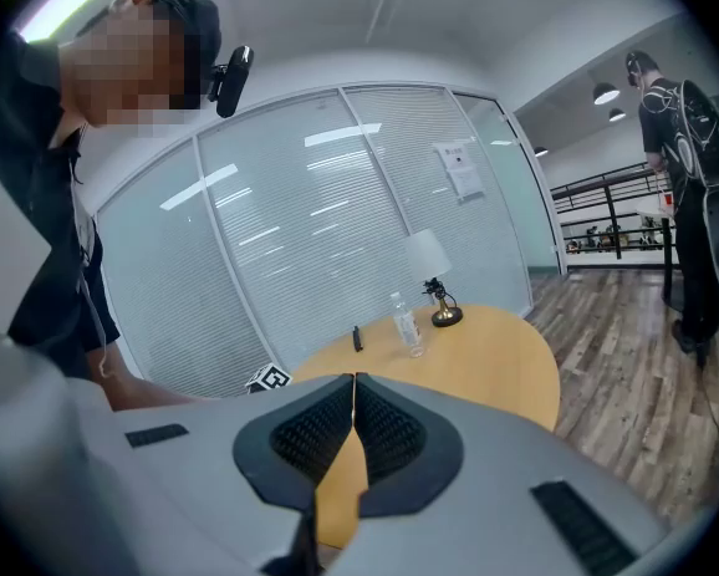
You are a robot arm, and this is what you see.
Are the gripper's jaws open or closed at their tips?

Closed, or very nearly so

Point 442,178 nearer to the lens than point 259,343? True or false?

false

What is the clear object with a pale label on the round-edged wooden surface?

A plastic bottle

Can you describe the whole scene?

A gripper with dark, textured jaws points toward a light wooden table holding a few items, in front of a glass partition with blinds. A person with a blurred face and a head-mounted device is close by on the left. On the right, another person in dark clothes stands on a wood-look floor near a railing.

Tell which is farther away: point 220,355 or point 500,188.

point 500,188

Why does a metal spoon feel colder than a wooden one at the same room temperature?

Metal conducts heat away from your hand faster than wood does.

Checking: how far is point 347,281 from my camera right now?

111.5cm

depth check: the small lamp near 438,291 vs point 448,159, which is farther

point 448,159

